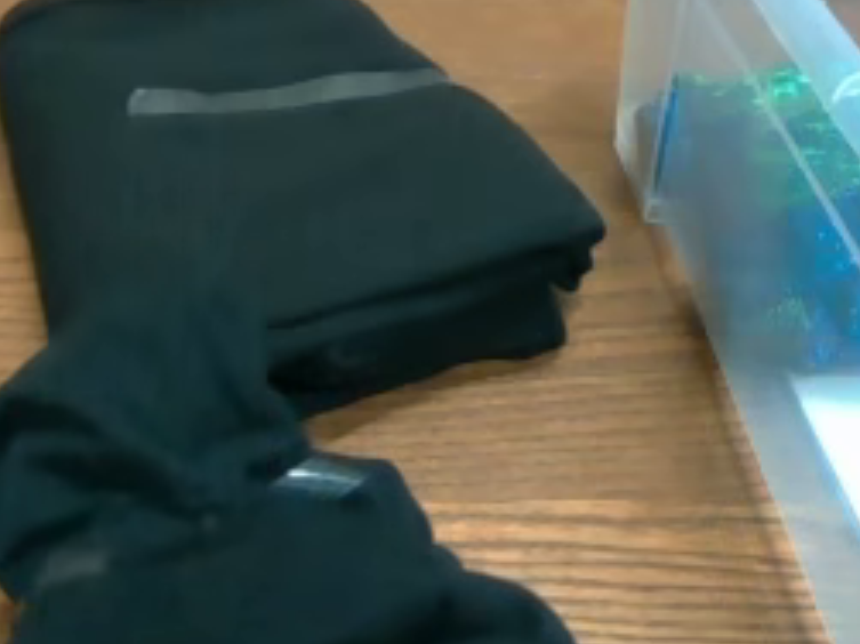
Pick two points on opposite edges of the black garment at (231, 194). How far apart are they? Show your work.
Real span ≈ 17.0 cm
Edge pixels: (25, 206), (562, 176)
Span in the image = sqrt((562 - 25)^2 + (206 - 176)^2) = 538 px
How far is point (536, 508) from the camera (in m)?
0.31
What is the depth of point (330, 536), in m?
0.25
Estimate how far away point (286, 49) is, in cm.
41.3
